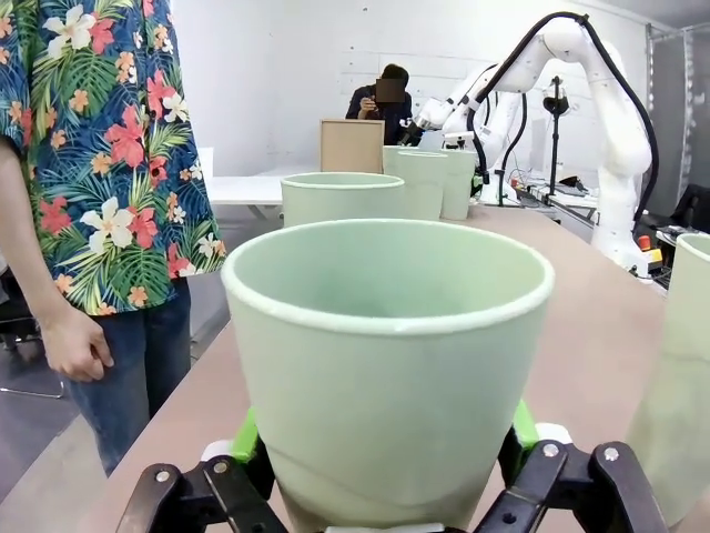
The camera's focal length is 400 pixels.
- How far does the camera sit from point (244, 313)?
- 0.076 m
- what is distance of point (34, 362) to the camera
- 1.732 m
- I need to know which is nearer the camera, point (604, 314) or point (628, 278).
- point (604, 314)
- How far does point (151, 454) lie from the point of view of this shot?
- 0.227 m
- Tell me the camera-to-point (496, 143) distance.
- 1.937 m
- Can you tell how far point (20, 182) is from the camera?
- 0.382 m
